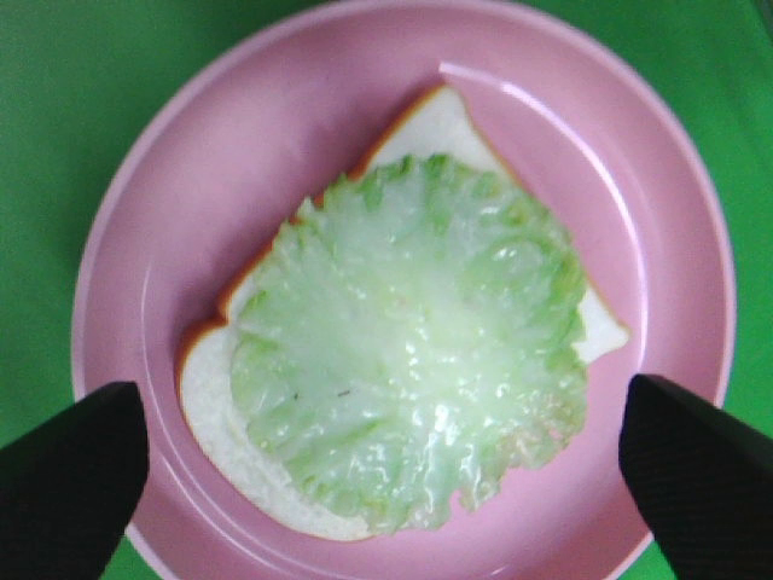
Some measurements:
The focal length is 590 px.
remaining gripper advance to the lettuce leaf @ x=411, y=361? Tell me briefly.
0.065 metres forward.
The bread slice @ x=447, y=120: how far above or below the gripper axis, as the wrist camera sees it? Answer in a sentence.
Shift 0.048 metres up to line up.
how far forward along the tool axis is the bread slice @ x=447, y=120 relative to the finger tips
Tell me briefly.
Roughly 0.090 metres ahead of the tips.
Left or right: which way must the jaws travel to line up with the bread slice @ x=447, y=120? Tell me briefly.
Right, that's it.
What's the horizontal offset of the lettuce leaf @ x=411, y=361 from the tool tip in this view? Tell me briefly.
Should be 0.010 metres to the right.
